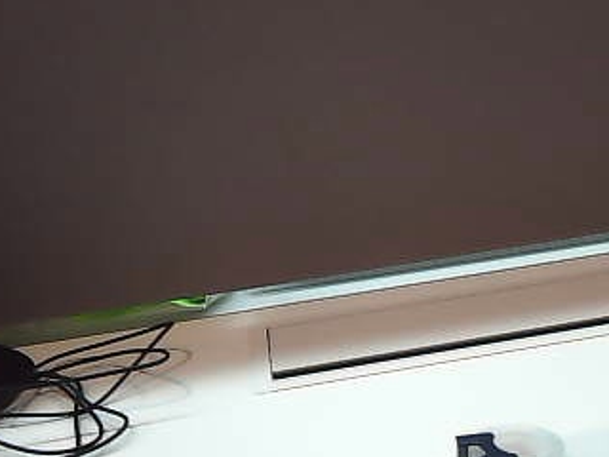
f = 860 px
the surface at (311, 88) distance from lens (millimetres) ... 653
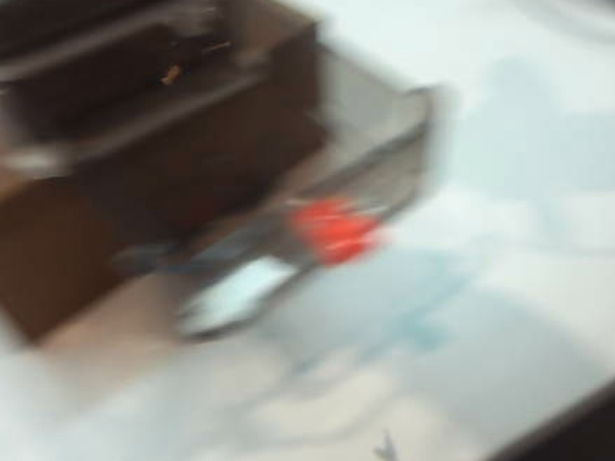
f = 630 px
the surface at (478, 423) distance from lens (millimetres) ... 295
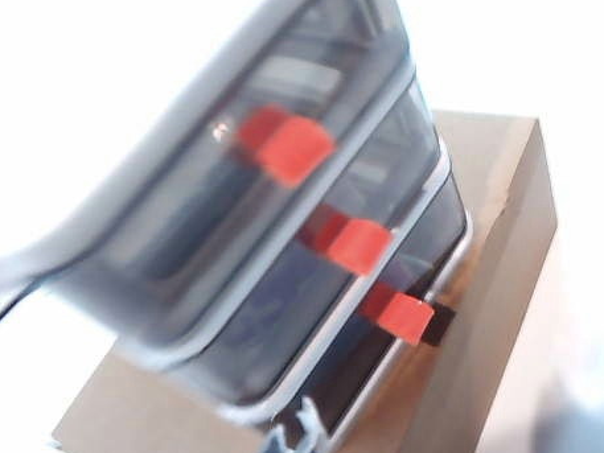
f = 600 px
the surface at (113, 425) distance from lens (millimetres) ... 285
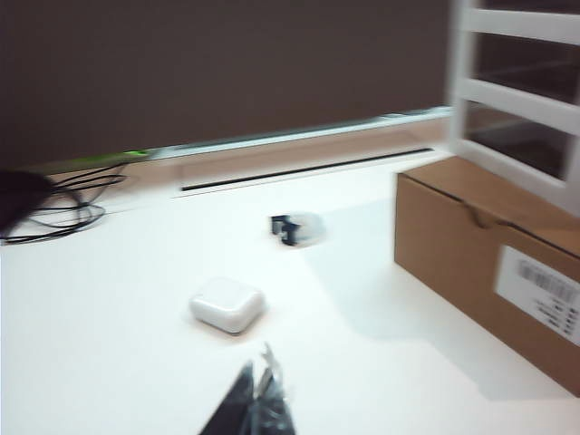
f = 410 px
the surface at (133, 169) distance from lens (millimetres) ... 628
